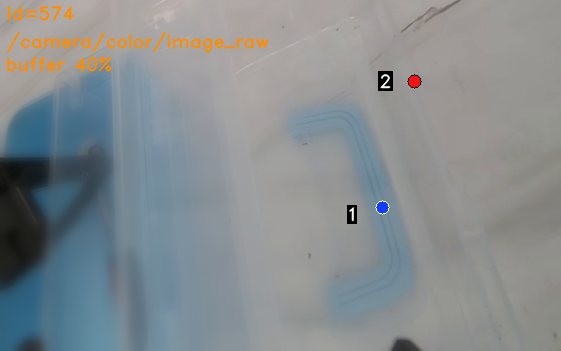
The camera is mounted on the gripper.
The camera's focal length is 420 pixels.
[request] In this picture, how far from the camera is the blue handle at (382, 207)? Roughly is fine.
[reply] About 0.28 m.
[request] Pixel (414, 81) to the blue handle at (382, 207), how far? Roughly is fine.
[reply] About 0.08 m.
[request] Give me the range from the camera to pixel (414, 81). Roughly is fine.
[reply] About 0.29 m.
